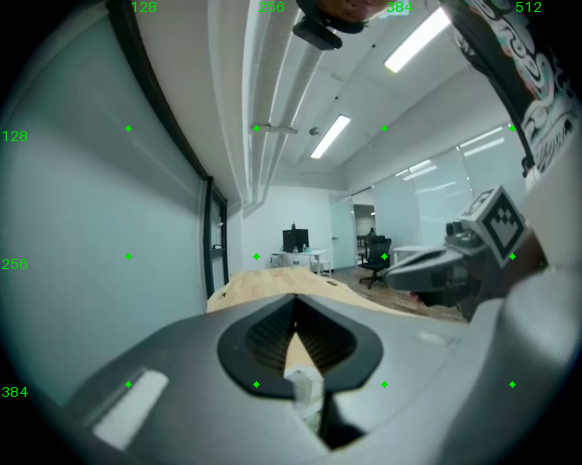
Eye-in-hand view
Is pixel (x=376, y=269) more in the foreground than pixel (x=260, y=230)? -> Yes
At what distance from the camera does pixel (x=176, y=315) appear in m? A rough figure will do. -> 0.7 m
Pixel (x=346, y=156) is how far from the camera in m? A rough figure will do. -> 4.0 m
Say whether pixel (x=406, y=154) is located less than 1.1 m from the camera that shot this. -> No
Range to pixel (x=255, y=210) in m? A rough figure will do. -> 3.8 m
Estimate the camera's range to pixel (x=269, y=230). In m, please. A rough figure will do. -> 3.8 m
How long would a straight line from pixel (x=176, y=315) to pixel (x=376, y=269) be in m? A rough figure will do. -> 3.1 m
